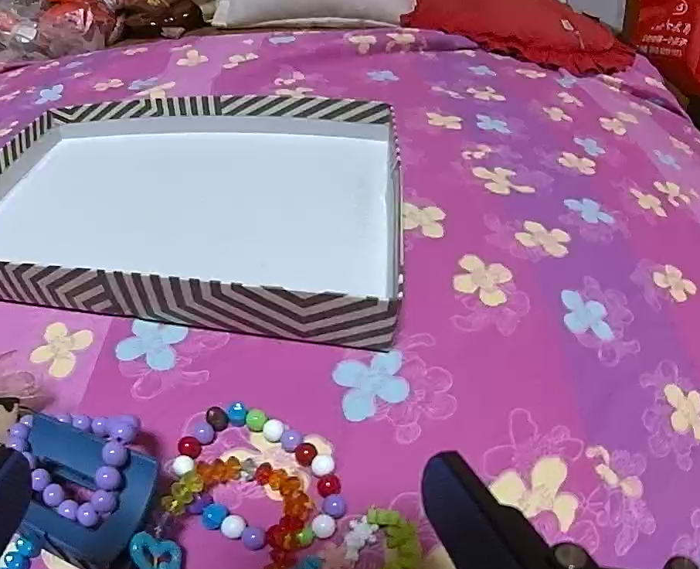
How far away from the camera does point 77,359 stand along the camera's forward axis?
0.217 meters

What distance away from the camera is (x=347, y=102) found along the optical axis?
1.228 ft

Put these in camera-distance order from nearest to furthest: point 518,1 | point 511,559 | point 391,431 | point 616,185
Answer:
point 511,559, point 391,431, point 616,185, point 518,1

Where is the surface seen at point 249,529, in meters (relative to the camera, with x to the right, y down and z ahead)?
(-0.034, 0.093, 0.159)

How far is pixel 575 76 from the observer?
609 mm

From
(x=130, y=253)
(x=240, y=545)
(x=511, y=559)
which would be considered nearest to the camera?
(x=511, y=559)

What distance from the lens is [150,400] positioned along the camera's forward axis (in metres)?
0.205

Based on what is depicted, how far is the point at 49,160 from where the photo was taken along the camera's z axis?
1.211 ft

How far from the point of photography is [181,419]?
0.200 m

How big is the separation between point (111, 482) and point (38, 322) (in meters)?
0.145

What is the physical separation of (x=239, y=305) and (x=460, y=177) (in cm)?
22.5

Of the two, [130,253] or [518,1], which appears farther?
[518,1]

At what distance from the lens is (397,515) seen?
16.8 cm

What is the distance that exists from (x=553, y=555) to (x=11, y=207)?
1.358 feet

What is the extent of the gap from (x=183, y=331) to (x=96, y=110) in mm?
282

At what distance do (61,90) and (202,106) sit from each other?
1.030 feet

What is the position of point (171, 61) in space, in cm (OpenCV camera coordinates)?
(-23.1, -32.0, 57.8)

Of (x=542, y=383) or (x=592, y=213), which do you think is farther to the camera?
(x=592, y=213)

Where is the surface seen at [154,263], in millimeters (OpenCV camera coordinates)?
(-120, -14, 273)

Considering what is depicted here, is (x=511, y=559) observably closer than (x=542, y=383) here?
Yes

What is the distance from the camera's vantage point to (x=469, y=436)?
0.676 ft

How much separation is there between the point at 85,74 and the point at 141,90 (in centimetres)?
16.4

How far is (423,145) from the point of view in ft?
1.307
